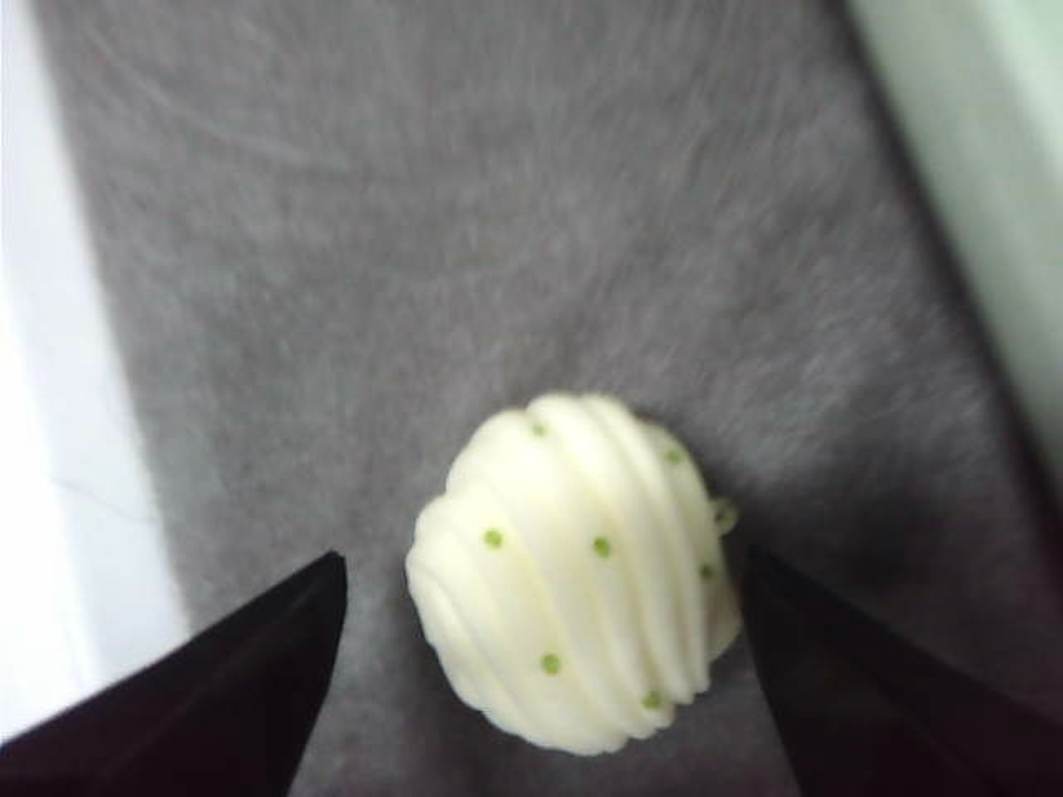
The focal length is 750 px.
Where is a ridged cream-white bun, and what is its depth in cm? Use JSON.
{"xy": [572, 565], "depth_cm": 11.0}
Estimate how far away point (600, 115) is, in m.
0.148
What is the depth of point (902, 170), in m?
0.147
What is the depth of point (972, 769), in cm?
6.7
